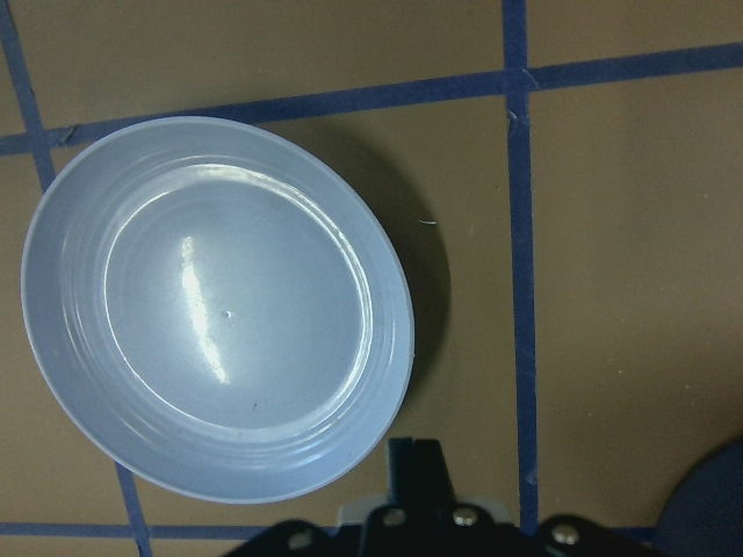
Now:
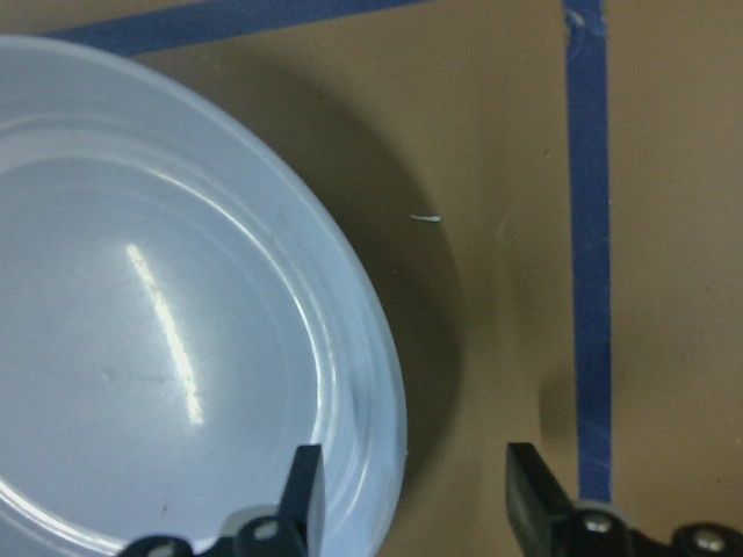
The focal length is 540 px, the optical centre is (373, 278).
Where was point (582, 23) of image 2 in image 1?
[516, 118]
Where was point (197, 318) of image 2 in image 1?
[287, 280]
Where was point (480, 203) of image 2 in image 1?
[459, 215]
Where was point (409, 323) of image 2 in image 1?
[416, 285]
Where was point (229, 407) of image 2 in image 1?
[303, 337]
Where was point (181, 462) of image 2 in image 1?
[269, 373]
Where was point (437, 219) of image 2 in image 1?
[434, 223]
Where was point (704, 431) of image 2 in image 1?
[590, 353]
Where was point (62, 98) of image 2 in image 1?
[216, 146]
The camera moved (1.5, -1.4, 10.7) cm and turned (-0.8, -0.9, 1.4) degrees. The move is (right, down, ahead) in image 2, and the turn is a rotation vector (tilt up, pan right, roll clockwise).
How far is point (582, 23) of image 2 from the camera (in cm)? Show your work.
In image 1: (516, 118)
Lens distortion: small
Corrected for the turn = (516, 118) rotated by (0.8, 0.9, -1.4) degrees = (522, 105)
Shift in y = 105 - 23 = 82 px
Pixels from centre = 105 - 278 = -173 px
Depth = (focal length * move down - pixels from centre * move ahead) / shift = (540 * (-1.4) - (-173) * 10.7) / 82 = (-756 - (-1851.1)) / 82 = 1095.1 / 82 = 13.4 cm
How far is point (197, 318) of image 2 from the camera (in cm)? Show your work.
In image 1: (287, 280)
Lens distortion: small
Corrected for the turn = (287, 280) rotated by (0.8, 0.9, -1.4) degrees = (296, 274)
Shift in x = 296 - 197 = 99 px
Pixels from centre = 296 - 373 = -77 px
Depth = (focal length * move right - pixels from centre * move ahead) / shift = (540 * 1.5 - (-77) * 10.7) / 99 = (810 - (-823.9)) / 99 = 1633.9 / 99 = 16.5 cm
